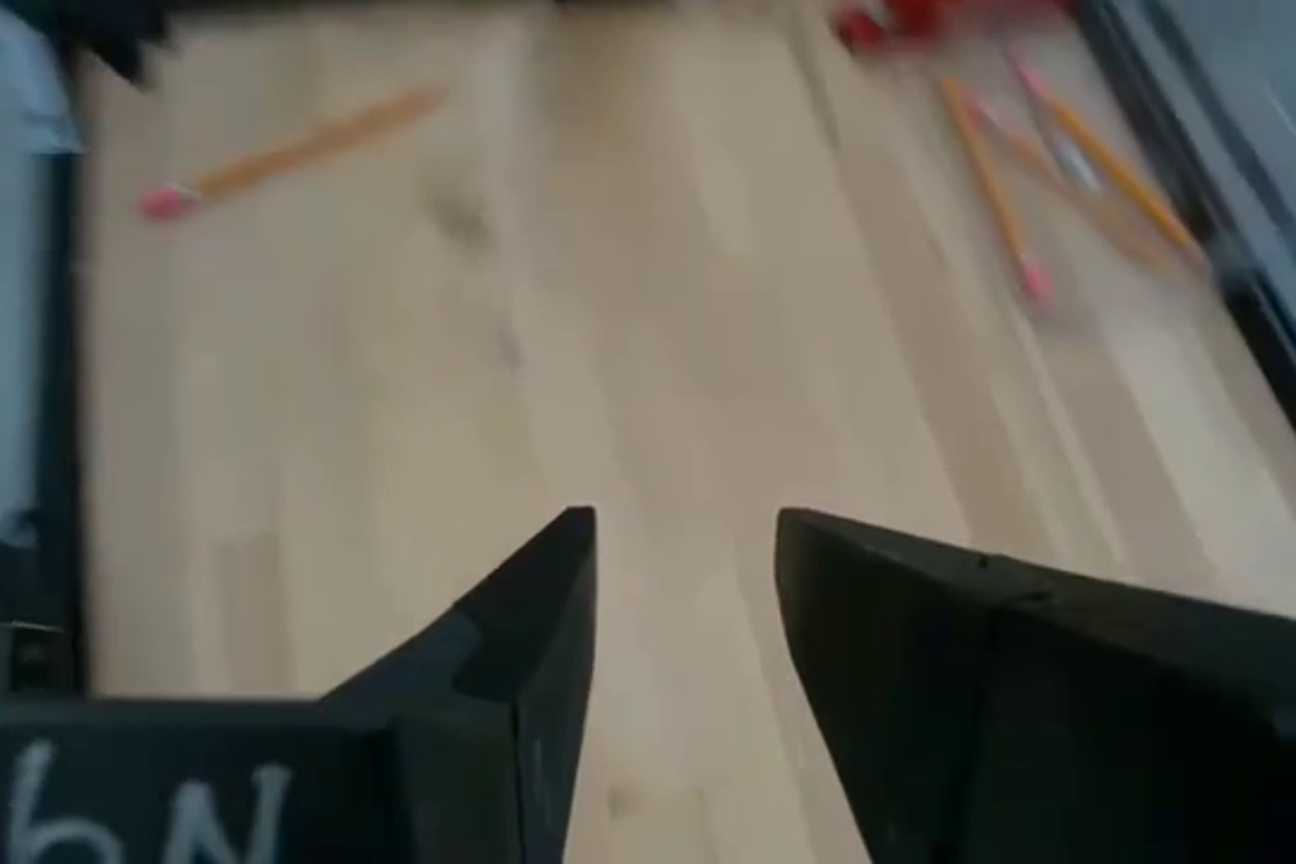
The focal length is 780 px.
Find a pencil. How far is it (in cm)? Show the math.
Position in the image: (354, 130)
Opposite edges: (144, 211), (445, 92)
Apparent size = sqrt((445 - 144)^2 + (211 - 92)^2) = 324 px
Physical size: about 20.3 cm
Distance from the camera = focal length * physical size / apparent size = 780 * 20.3 / 324 = 48.9 cm
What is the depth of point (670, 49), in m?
0.558
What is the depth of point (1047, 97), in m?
0.580
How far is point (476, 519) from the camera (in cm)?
41.9
